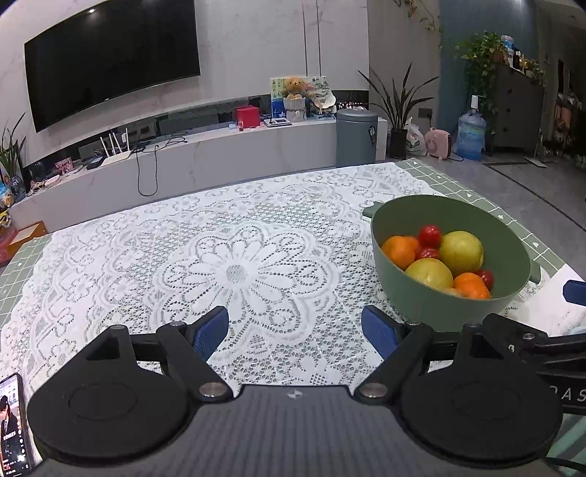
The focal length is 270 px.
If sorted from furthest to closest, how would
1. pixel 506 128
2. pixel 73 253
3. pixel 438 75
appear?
pixel 506 128
pixel 438 75
pixel 73 253

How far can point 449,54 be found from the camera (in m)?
1.703

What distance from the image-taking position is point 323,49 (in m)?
1.533

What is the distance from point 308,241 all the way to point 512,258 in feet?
0.954

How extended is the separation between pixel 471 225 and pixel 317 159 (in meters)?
1.485

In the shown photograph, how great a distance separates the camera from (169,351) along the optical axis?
77mm

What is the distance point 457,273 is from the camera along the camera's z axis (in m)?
0.289

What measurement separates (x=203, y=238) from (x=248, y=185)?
0.206m

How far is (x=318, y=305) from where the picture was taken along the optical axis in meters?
0.308

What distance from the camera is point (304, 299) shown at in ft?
1.036

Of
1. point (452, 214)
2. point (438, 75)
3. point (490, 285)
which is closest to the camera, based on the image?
point (490, 285)

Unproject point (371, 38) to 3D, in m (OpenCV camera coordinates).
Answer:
(0.575, -1.532, 1.542)

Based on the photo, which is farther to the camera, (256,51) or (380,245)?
(256,51)

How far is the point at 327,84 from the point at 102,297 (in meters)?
1.843

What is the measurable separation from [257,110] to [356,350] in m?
1.636

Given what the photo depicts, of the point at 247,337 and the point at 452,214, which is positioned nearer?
the point at 247,337

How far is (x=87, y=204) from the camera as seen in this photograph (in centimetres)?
135.8

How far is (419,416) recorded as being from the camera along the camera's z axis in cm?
4.7

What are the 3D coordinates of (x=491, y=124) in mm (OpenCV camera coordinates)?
(1877, -1147, 1911)

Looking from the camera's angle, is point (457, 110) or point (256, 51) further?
point (457, 110)

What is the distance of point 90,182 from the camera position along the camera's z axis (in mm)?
1300

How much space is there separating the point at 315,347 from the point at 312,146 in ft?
5.155

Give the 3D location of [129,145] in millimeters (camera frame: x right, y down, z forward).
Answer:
(-1065, -647, 1453)
